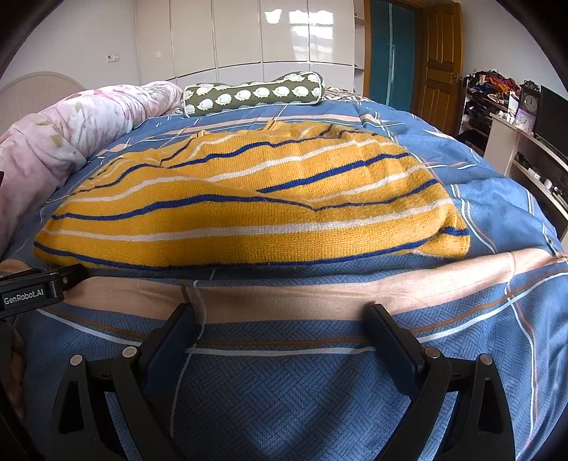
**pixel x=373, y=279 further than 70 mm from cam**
yes

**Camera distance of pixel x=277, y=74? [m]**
1.58 m

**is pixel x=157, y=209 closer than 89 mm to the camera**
no

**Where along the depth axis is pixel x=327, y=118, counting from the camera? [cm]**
38 cm

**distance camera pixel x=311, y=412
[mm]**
69 mm

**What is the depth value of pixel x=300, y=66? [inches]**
60 in

